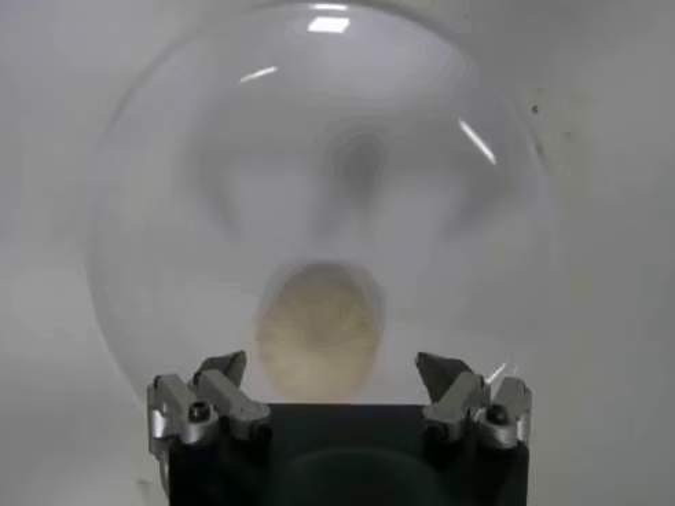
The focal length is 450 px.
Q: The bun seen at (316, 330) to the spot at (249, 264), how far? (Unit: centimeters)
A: 6.6
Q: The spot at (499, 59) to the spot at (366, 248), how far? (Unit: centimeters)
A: 17.0
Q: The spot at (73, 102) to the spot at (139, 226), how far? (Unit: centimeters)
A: 9.9
